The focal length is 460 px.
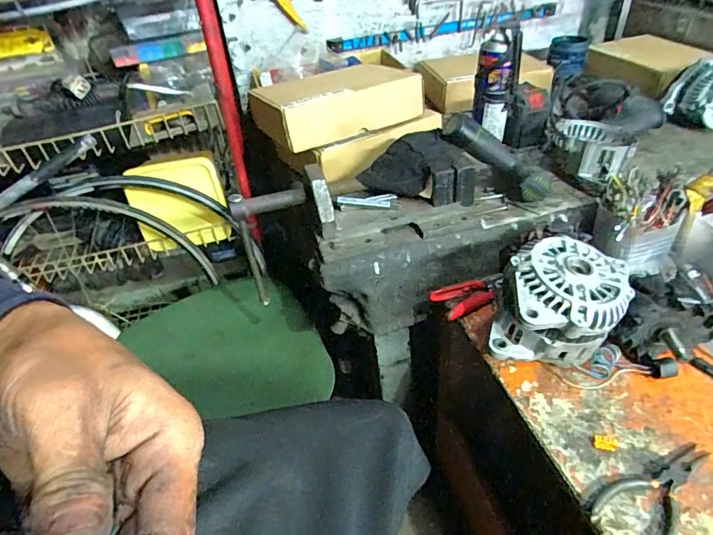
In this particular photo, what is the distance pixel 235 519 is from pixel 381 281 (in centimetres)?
41.0

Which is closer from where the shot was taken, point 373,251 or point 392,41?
point 373,251

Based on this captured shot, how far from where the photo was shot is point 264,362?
0.90 m

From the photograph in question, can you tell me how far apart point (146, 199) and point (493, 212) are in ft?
2.46

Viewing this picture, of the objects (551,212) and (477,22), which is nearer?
(551,212)

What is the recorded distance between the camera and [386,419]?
1.720 ft

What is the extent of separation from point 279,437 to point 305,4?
1.04 metres

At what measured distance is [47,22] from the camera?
1054mm

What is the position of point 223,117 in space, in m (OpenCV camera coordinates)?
(-0.270, -0.306, 0.937)

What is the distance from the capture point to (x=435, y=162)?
0.70m

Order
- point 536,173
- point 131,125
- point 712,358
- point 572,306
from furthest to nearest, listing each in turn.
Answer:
point 131,125 > point 536,173 > point 712,358 > point 572,306

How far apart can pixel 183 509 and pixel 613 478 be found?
1.531ft

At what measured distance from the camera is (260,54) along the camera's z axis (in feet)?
3.74

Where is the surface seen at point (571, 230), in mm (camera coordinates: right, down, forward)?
(312, -54, 660)

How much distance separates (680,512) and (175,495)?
491 millimetres

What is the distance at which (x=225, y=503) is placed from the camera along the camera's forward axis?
0.36m

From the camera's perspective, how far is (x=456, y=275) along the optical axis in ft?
2.43

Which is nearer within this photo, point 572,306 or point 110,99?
point 572,306

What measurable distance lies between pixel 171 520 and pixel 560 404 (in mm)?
501

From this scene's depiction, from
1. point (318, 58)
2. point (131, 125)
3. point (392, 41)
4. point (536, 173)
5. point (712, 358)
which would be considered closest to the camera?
point (712, 358)

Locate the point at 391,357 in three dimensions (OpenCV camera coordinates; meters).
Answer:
(0.062, 0.160, 0.822)

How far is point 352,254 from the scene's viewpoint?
694 millimetres

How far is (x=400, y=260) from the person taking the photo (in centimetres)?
70.8
